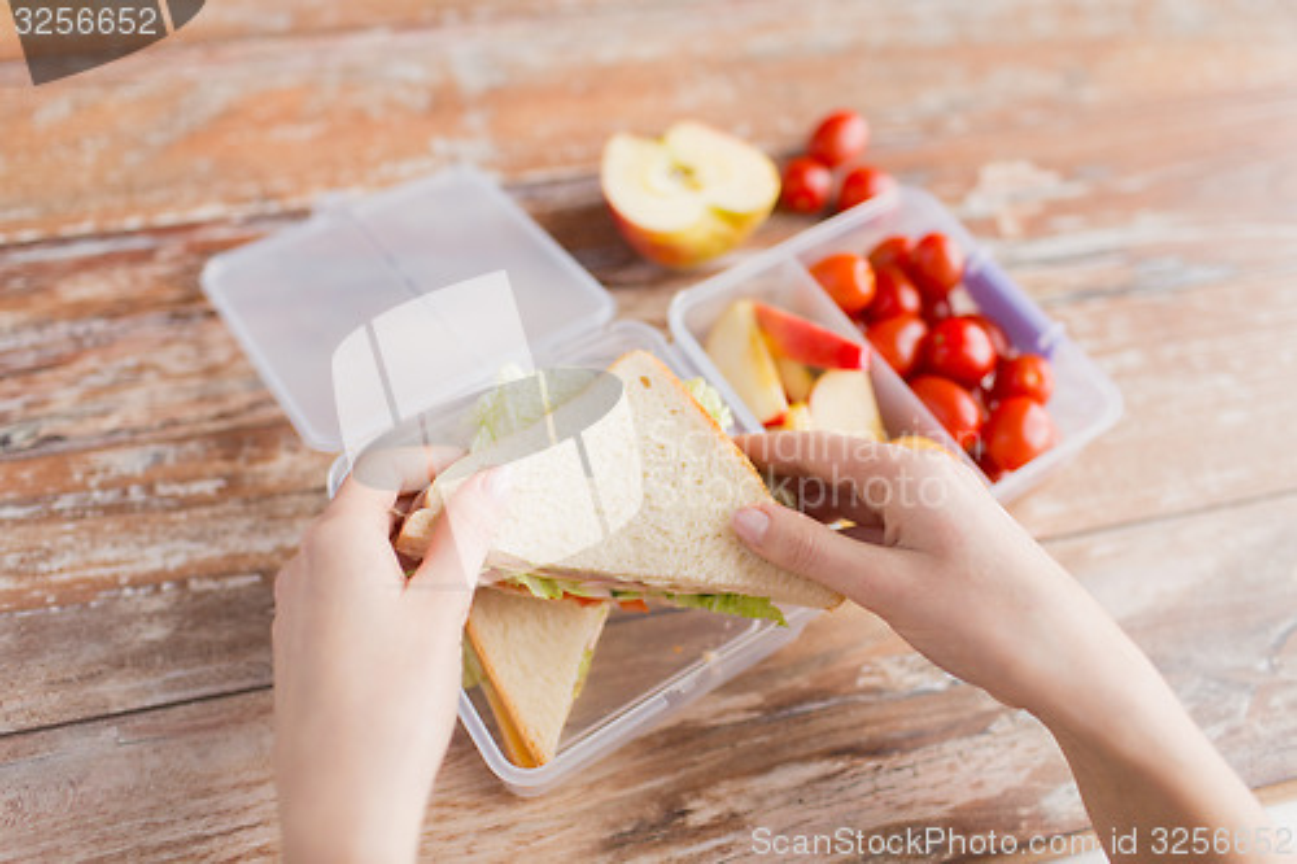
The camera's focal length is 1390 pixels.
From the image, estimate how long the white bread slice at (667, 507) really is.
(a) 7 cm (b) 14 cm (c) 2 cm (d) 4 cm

b

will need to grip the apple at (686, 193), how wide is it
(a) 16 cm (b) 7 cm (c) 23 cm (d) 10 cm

b

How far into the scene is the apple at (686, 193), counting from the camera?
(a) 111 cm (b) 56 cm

b

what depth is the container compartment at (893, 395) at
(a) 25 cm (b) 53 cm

b

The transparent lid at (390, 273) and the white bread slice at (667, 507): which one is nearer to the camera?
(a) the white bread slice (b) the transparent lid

a

